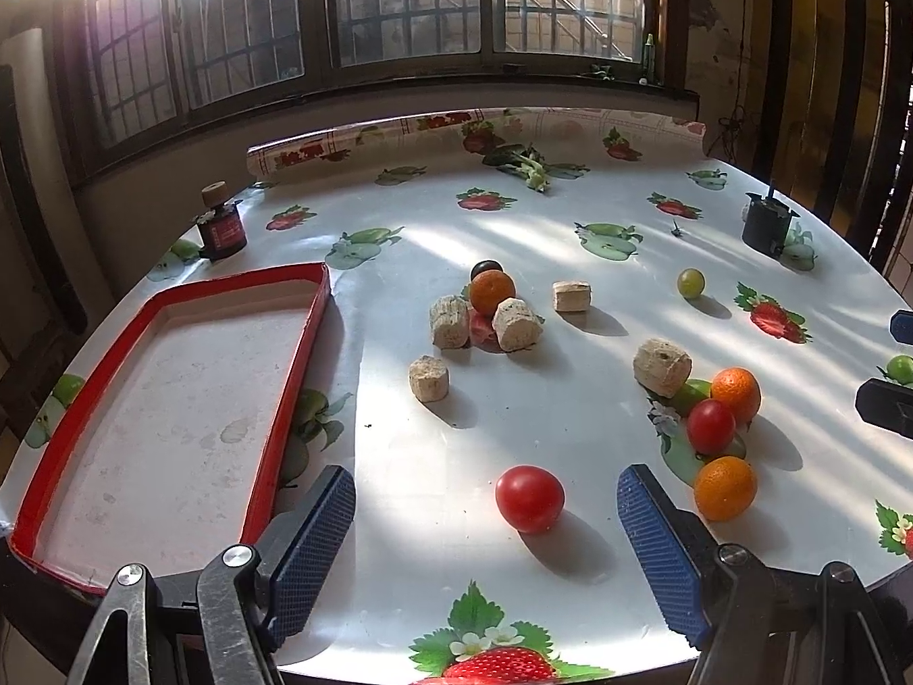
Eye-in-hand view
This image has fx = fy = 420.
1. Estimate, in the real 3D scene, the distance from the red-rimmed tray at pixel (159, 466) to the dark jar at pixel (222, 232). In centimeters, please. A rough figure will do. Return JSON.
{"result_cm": 33}
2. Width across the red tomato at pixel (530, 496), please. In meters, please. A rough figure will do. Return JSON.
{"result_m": 0.03}
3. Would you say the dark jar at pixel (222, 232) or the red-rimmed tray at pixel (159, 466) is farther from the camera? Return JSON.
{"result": "dark jar"}
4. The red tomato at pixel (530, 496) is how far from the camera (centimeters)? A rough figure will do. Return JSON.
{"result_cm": 18}
